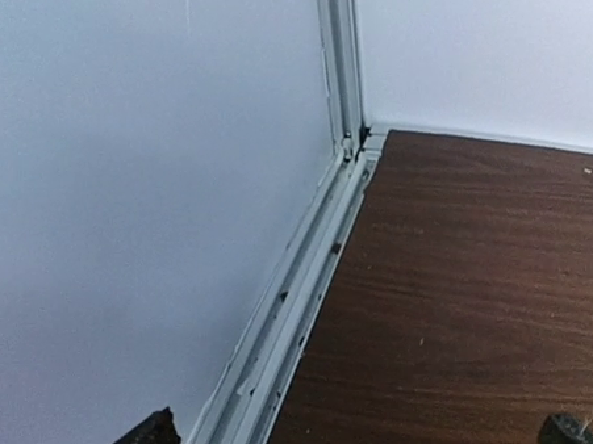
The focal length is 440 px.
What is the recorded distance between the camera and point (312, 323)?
28.5 centimetres

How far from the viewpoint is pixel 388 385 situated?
0.794 feet

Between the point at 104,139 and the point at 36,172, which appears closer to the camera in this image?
the point at 36,172

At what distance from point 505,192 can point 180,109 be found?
0.883ft

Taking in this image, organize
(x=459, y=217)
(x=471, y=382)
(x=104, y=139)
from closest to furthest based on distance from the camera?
(x=104, y=139) < (x=471, y=382) < (x=459, y=217)

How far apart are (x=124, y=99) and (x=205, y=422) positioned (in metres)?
0.18

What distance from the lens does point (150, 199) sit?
0.21m

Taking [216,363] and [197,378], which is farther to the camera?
[216,363]

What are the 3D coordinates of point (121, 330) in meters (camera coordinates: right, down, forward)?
(-0.084, 0.051, 0.196)

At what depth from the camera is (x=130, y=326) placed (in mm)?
203

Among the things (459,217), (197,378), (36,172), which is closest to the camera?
(36,172)

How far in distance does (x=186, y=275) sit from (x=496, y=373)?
0.19m

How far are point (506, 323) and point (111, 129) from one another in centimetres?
25.0

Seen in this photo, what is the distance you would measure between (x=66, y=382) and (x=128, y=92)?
0.13 m

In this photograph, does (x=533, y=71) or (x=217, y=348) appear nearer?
(x=217, y=348)

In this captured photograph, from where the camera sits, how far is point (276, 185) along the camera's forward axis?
13.73 inches

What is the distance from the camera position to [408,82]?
1.426ft

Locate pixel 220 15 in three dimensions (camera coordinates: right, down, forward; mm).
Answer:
(-49, -124, 246)

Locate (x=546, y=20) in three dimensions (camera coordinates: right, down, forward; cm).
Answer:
(22.5, -18.8, 33.3)

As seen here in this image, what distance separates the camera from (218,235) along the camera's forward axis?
0.901 ft

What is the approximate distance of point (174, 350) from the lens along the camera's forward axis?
0.23 meters

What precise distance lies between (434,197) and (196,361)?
0.23 meters

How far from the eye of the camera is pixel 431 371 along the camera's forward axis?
24.3cm
